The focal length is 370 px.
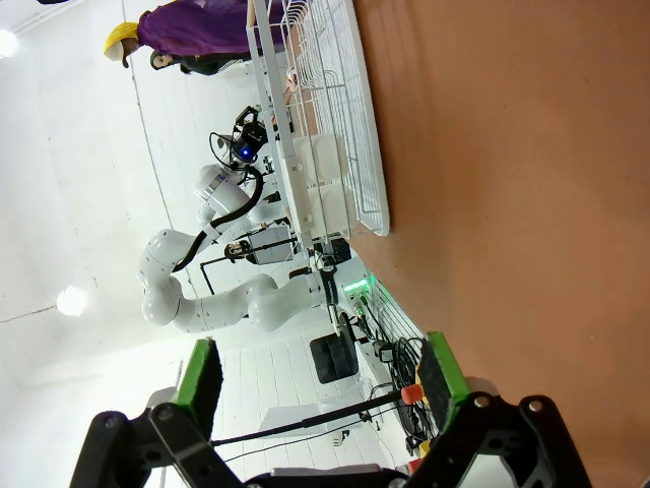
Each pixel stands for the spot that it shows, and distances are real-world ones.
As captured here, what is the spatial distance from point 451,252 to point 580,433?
24.3 centimetres

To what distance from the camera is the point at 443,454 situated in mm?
94

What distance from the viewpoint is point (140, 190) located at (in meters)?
3.72

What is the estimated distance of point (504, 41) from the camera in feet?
0.70

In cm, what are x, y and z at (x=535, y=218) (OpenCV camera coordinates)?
(15.9, -2.5, 24.6)

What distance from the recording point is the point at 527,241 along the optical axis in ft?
0.86

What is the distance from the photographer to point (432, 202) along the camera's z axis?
421 mm

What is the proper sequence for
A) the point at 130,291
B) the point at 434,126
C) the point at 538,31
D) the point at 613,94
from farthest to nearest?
the point at 130,291
the point at 434,126
the point at 538,31
the point at 613,94

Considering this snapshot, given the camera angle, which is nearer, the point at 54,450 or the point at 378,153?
the point at 378,153

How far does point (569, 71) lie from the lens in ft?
0.55

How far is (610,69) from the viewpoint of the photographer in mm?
138

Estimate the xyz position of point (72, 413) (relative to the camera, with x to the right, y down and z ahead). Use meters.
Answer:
(-2.680, 1.714, 2.963)

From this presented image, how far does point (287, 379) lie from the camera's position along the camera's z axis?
10.769 ft

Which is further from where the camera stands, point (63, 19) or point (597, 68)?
point (63, 19)

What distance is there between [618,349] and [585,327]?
0.03m

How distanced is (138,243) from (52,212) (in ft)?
3.91

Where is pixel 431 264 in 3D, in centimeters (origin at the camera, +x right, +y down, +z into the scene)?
(13.8, 1.8, 46.8)

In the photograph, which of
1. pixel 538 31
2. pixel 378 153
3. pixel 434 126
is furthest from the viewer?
pixel 378 153

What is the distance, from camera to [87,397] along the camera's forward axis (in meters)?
3.17

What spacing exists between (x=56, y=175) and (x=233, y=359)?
2.92m

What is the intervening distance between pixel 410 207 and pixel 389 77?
177 millimetres

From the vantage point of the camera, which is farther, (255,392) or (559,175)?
(255,392)

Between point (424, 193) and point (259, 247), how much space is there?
12.010ft
